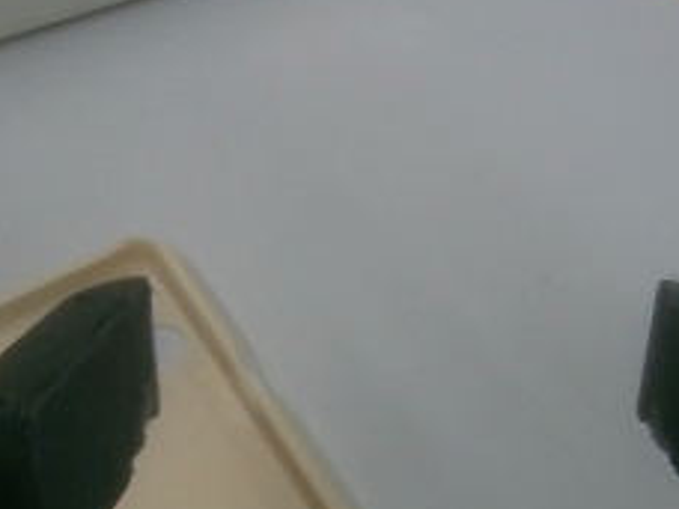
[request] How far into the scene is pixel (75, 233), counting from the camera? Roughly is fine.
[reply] It's roughly 24 centimetres from the lens.
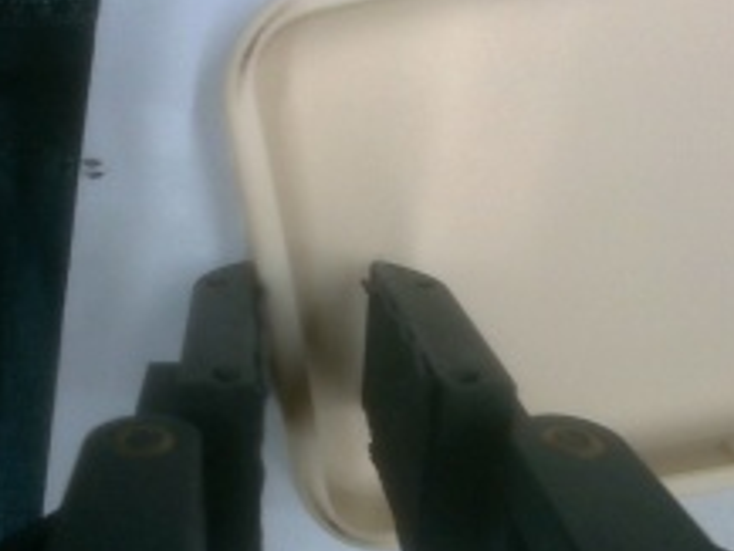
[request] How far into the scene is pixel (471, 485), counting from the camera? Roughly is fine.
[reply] It's roughly 7 centimetres from the lens.
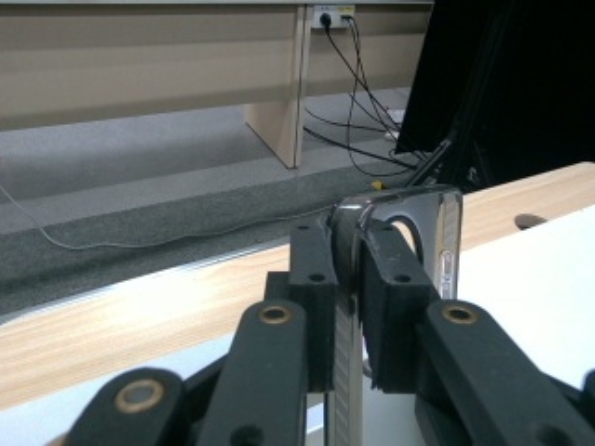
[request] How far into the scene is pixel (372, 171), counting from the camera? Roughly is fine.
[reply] It's roughly 186 centimetres from the lens.
